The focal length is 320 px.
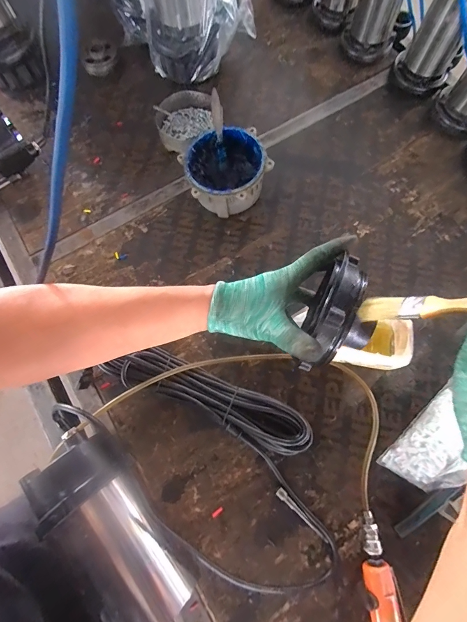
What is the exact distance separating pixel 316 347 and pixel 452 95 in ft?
2.340

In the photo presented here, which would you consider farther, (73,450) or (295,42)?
(295,42)

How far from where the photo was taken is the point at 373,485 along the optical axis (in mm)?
501

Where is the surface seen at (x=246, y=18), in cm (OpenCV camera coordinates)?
(3.1, -66.9, 73.5)

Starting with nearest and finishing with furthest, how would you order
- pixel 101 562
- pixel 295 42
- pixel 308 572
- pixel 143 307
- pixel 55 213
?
pixel 55 213 < pixel 143 307 < pixel 101 562 < pixel 308 572 < pixel 295 42

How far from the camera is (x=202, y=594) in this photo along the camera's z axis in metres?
0.454

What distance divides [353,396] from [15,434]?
1350 millimetres

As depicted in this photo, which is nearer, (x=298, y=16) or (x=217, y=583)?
(x=217, y=583)

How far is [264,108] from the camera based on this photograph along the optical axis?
71.8cm

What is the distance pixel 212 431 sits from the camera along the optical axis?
52.3 cm

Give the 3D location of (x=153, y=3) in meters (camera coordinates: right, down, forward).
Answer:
(-0.161, -0.624, 0.650)

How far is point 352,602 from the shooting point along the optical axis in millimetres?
446

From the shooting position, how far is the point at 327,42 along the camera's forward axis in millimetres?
792

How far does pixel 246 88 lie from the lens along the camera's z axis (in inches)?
29.54

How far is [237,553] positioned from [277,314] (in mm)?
379

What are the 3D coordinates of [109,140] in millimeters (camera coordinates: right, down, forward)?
(-281, -387, 730)

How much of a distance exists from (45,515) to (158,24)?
91.5 cm

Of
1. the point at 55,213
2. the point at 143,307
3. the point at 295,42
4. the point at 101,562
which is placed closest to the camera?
the point at 55,213

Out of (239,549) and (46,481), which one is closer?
(46,481)

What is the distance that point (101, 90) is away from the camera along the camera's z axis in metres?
0.790

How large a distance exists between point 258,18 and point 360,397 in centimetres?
94.2

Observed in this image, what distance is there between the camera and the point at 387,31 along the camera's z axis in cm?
72.4

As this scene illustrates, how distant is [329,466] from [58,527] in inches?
15.15
